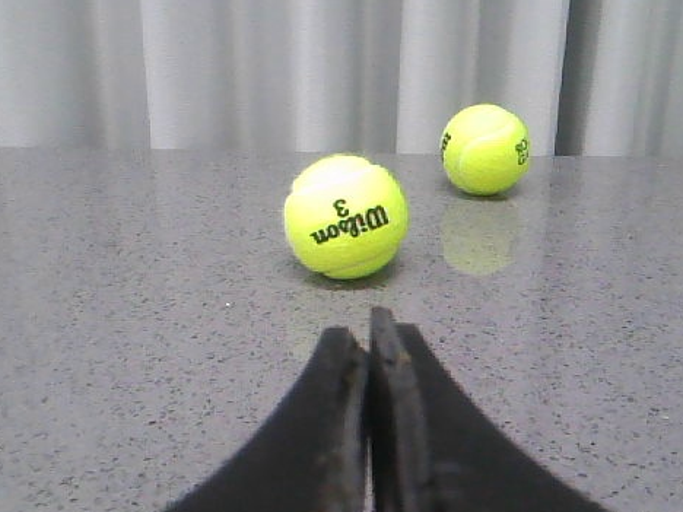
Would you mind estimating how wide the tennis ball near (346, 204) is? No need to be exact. ~66 mm
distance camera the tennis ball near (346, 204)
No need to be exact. ~367 mm
